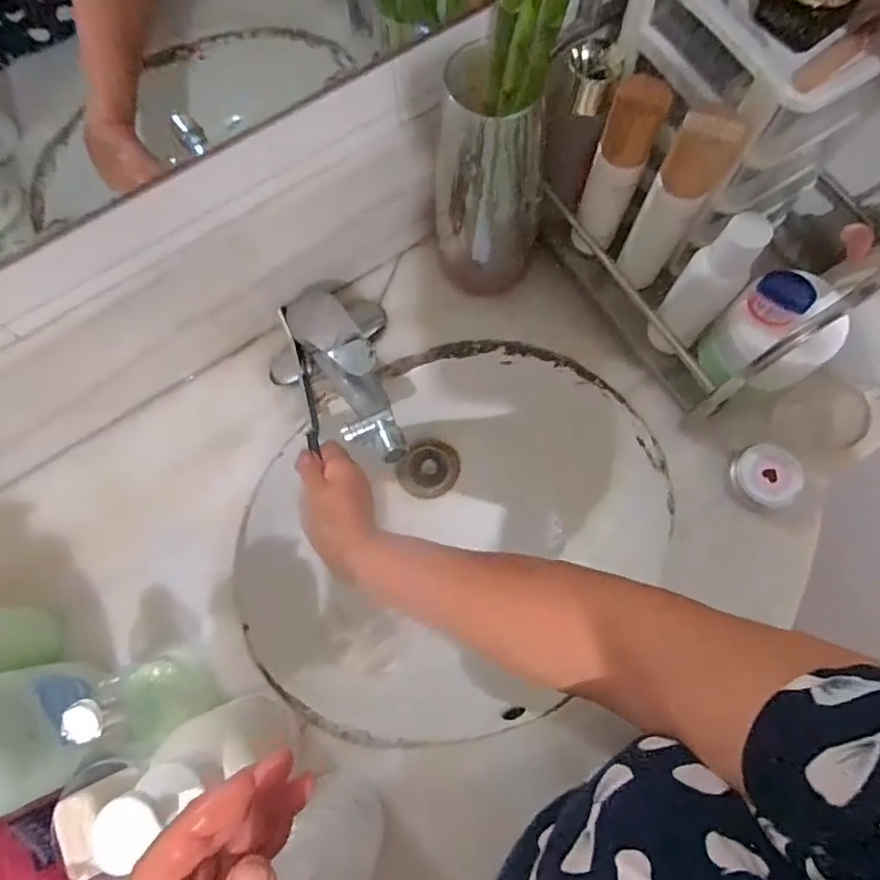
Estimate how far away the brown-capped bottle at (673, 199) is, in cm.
43.2
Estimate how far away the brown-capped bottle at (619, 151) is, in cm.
45.2
